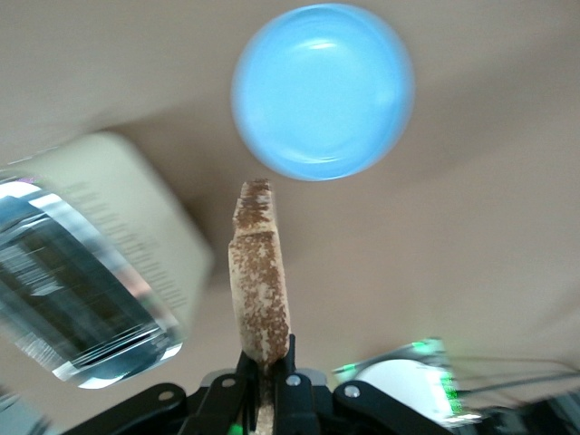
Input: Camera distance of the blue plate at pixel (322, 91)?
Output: roughly 42.5 centimeters
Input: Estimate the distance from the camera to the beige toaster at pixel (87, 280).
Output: roughly 36.5 centimeters
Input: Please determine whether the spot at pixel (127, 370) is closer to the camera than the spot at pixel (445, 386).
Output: yes
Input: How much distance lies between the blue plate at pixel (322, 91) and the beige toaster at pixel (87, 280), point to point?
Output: roughly 33.8 centimeters
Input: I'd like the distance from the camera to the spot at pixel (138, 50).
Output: roughly 41.0 centimeters
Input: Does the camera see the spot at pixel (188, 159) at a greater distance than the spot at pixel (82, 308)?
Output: yes
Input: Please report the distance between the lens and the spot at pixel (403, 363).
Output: roughly 62.9 centimeters
